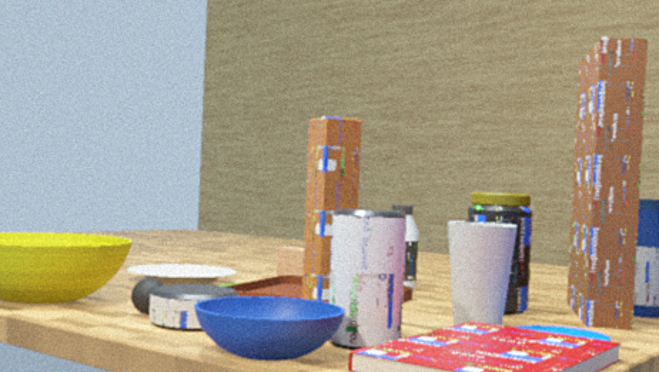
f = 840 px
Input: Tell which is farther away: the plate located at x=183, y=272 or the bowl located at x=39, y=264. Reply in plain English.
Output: The plate, it's more distant.
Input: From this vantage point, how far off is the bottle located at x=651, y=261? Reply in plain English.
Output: Depth: 100.0 cm.
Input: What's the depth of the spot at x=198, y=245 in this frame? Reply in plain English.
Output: Around 176.0 cm.
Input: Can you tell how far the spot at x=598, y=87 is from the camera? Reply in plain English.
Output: The camera is 91.3 cm from the spot at x=598, y=87.
